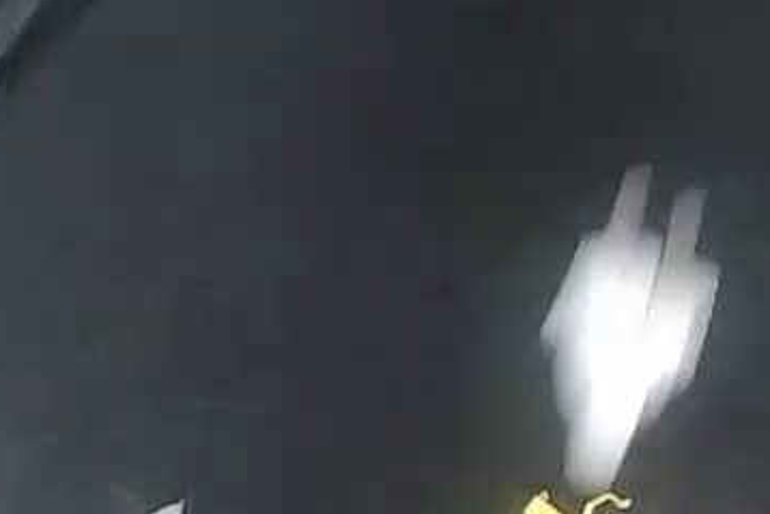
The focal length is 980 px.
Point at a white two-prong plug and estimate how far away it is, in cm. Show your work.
Pixel: (620, 327)
Edges: (564, 471), (688, 190)
Size in pixels = sqrt((688 - 564)**2 + (471 - 190)**2) = 307 px
Real size ~ 8.4 cm
Distance from the camera = focal length * real size / size in pixels = 980 * 8.4 / 307 = 26.8 cm
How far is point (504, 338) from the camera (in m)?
0.265
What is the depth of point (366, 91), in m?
0.261
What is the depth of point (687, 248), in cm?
26.8
